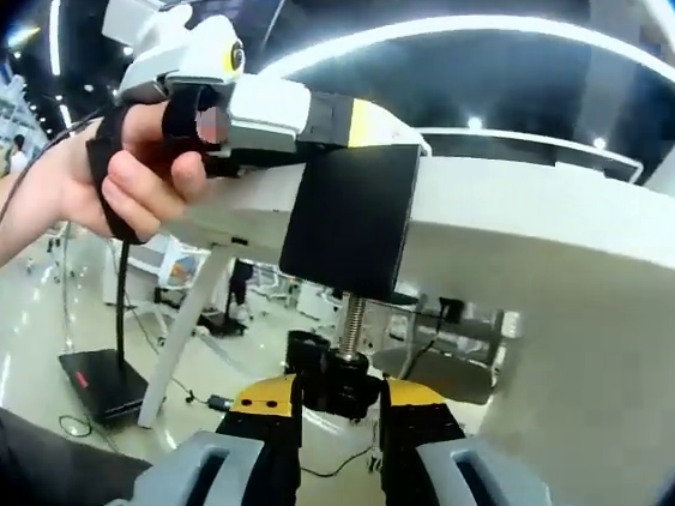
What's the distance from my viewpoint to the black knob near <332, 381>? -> 9.8 centimeters
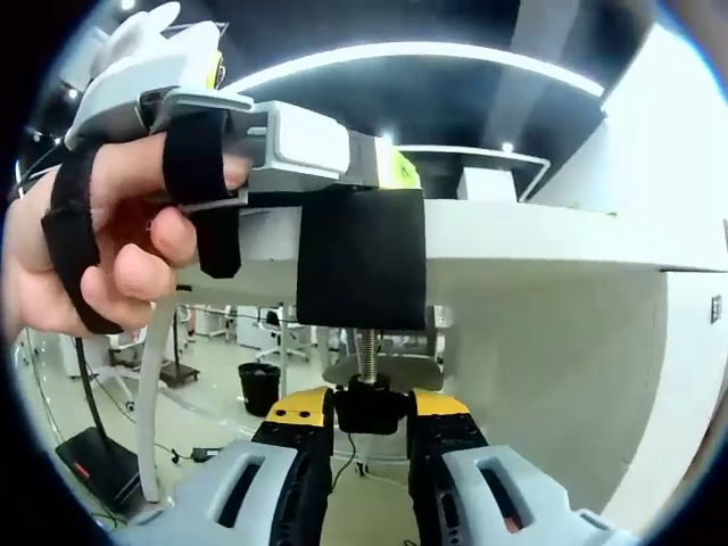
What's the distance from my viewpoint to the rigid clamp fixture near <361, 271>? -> 8.8 centimeters
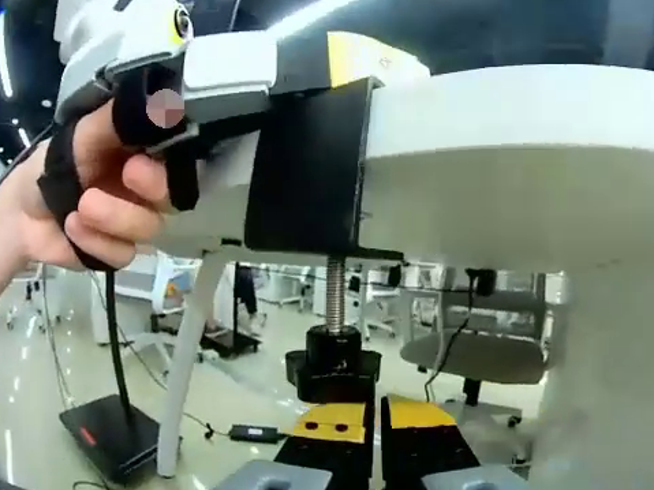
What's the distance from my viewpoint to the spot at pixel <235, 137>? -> 12.4 centimeters
